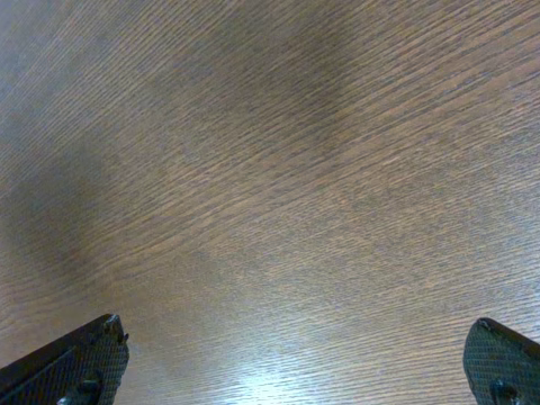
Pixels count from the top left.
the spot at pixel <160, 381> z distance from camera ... 11.4 inches.
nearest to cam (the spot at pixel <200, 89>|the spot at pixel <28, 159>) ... The spot at pixel <200, 89>.
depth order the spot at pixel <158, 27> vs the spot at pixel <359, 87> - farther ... The spot at pixel <158, 27>.
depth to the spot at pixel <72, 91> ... 10.2 inches.
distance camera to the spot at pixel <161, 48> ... 8.6 inches.
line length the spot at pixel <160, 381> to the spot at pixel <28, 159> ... 7.9 inches.
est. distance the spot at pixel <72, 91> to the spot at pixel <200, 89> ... 4.2 inches.
